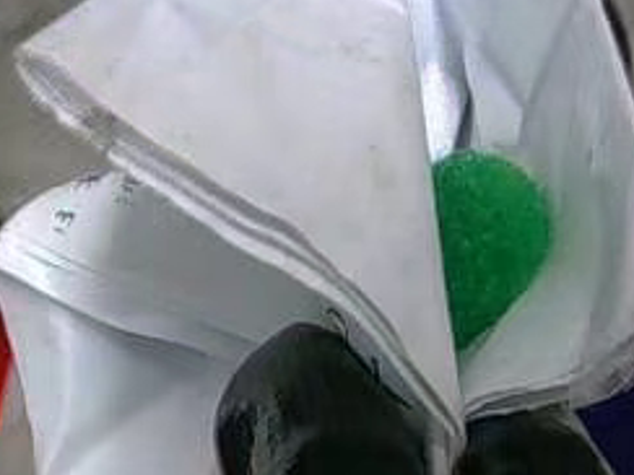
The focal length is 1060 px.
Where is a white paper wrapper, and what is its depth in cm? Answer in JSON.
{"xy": [375, 16], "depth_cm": 10.6}
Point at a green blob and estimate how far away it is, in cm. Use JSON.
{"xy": [489, 203], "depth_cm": 10.4}
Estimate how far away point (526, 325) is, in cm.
9.2
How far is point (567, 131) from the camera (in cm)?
10.6
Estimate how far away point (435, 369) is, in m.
0.079
